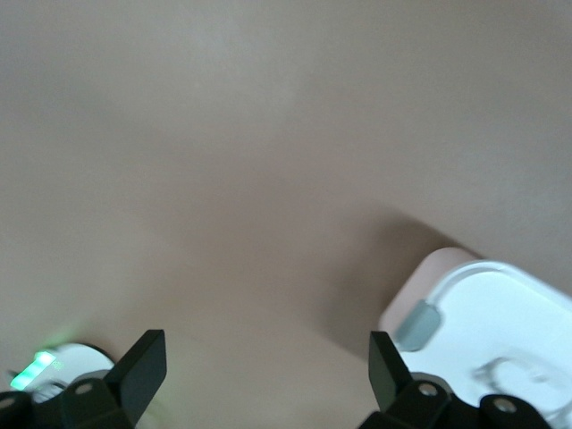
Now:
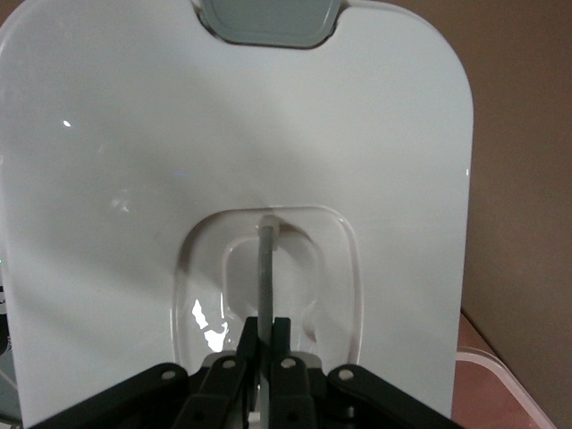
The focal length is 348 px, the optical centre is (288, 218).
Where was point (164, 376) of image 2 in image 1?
on the gripper
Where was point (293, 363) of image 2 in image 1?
on the gripper
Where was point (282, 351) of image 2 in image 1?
on the gripper
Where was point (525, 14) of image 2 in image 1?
out of view
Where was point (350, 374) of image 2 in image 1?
on the gripper
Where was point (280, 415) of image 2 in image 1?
on the gripper
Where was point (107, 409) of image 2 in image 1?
on the gripper
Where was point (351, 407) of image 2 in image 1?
on the gripper
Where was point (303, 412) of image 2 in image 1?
on the gripper
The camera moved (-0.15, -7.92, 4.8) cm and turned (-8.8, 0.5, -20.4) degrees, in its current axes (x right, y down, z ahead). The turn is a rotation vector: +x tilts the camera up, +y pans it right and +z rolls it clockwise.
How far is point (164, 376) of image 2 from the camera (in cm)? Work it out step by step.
In image 1: it moves with the camera, so can't triangulate
Depth by eye ≈ 10.9 cm
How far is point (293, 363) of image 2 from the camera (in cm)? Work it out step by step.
In image 1: it moves with the camera, so can't triangulate
Depth by eye ≈ 11.8 cm
